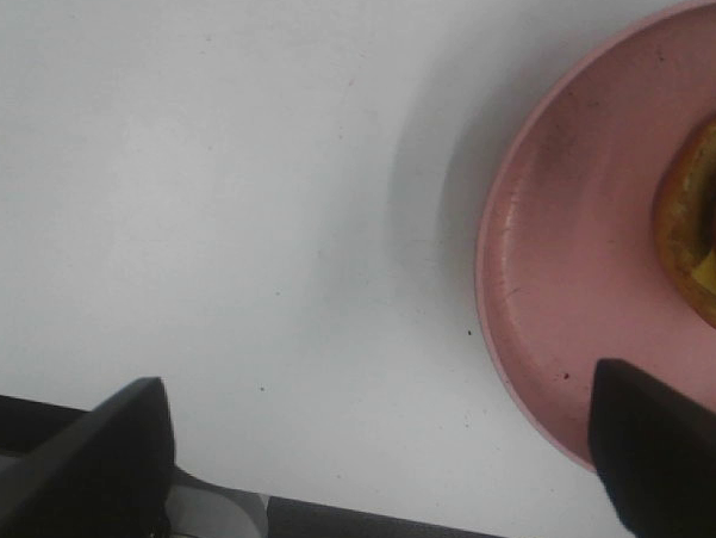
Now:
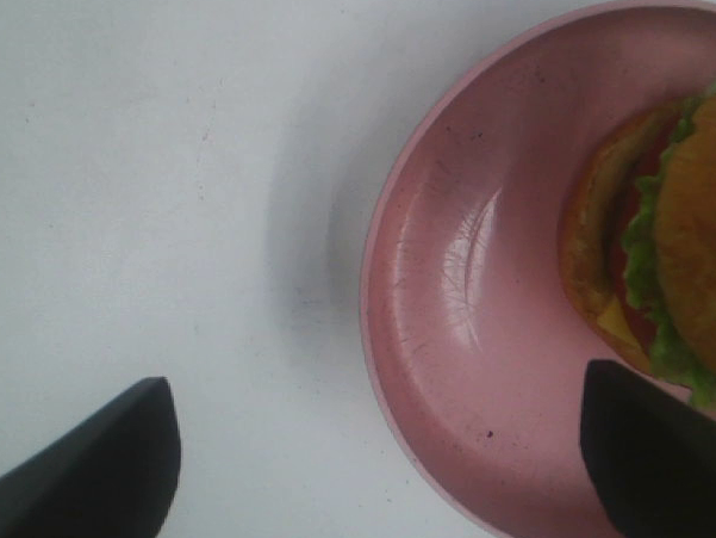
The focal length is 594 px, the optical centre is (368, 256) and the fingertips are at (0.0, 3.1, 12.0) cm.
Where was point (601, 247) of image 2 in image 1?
[700, 212]
